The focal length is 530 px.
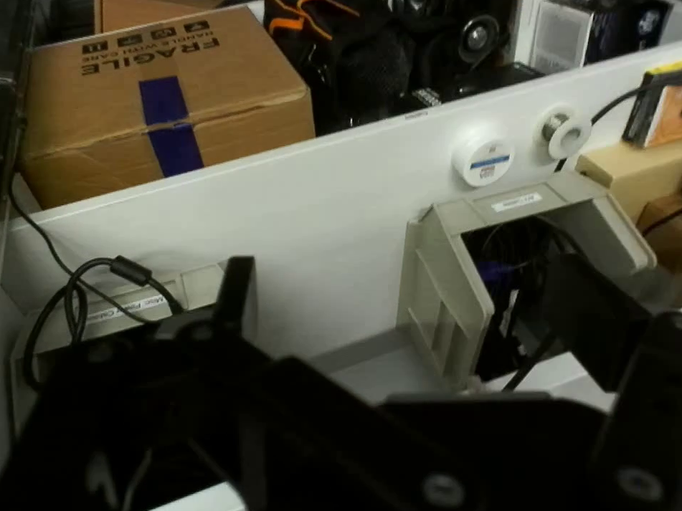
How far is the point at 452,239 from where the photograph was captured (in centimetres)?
58.0

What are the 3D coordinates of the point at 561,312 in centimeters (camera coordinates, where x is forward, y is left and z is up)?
(15.2, -6.3, -1.6)

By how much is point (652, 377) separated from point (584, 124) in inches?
24.81

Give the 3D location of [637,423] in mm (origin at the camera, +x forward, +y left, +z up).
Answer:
(80, -44, -25)

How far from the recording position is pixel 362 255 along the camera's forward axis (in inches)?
25.90

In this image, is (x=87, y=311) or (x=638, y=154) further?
(x=638, y=154)

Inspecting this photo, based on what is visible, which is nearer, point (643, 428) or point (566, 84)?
point (643, 428)

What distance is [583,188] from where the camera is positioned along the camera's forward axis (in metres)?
0.64

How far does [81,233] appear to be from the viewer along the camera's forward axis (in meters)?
0.51

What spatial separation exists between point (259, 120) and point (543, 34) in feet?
1.52

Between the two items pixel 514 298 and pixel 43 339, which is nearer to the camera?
pixel 43 339

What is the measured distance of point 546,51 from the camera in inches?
31.29

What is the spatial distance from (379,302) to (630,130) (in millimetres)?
393

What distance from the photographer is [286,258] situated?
61.8 centimetres

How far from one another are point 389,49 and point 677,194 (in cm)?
43.3

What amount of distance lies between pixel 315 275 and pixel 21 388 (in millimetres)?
332

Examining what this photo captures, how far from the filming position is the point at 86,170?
0.57m

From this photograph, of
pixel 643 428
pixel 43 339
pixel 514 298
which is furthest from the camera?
pixel 514 298

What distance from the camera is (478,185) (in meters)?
0.64

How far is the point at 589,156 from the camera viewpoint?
0.70 metres

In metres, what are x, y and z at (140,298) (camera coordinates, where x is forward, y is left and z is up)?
(0.514, 0.199, -0.043)

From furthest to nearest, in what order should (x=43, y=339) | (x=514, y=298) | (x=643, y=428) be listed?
(x=514, y=298) → (x=43, y=339) → (x=643, y=428)

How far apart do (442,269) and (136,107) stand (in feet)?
1.30
